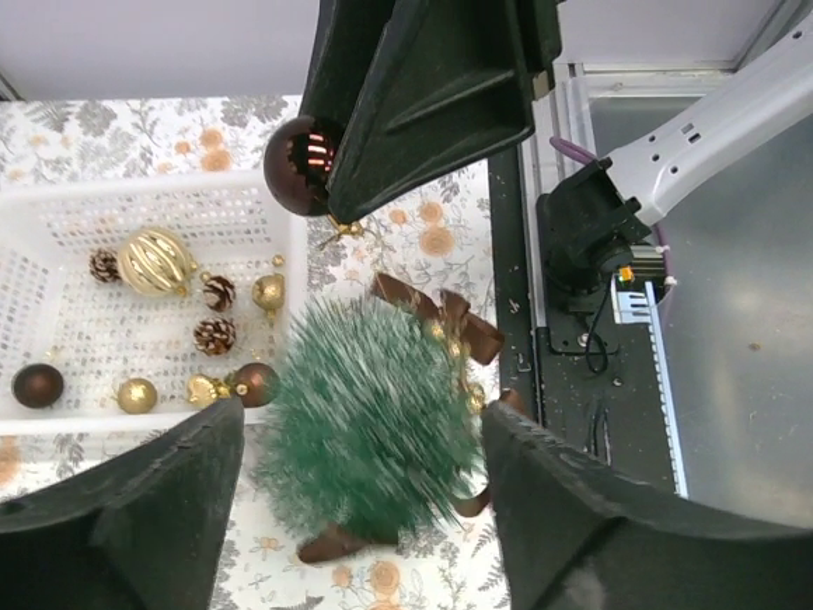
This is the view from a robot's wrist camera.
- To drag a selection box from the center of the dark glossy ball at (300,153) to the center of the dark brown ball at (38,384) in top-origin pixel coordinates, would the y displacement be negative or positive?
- positive
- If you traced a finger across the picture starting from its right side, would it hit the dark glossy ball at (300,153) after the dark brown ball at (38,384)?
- no
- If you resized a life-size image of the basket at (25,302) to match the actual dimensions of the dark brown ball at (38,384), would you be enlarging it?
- no
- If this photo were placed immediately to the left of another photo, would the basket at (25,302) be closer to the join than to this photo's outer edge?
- no
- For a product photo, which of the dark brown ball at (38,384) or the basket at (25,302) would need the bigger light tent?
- the basket
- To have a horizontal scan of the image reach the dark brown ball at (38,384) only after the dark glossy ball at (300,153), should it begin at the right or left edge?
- right
